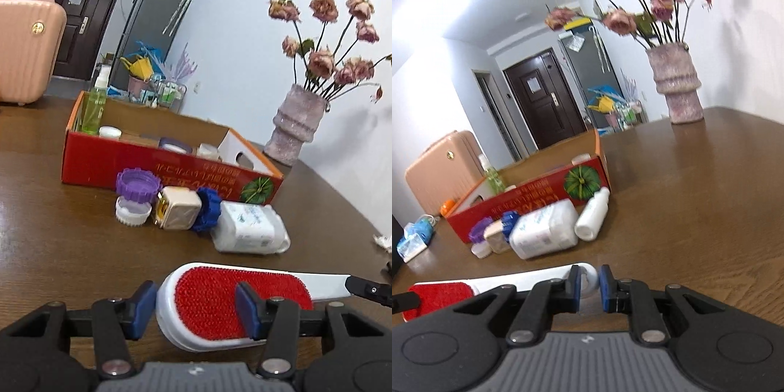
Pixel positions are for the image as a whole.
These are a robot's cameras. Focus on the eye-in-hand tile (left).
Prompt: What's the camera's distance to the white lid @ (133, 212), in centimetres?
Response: 30.2cm.

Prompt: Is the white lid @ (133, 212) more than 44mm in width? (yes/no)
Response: No.

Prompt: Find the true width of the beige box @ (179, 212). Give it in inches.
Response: 2.0in.

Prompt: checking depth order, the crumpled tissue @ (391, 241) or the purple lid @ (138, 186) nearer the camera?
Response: The purple lid.

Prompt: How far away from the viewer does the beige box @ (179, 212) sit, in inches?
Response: 12.1in.

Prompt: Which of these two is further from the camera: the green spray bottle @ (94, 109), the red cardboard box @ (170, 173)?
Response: The green spray bottle.

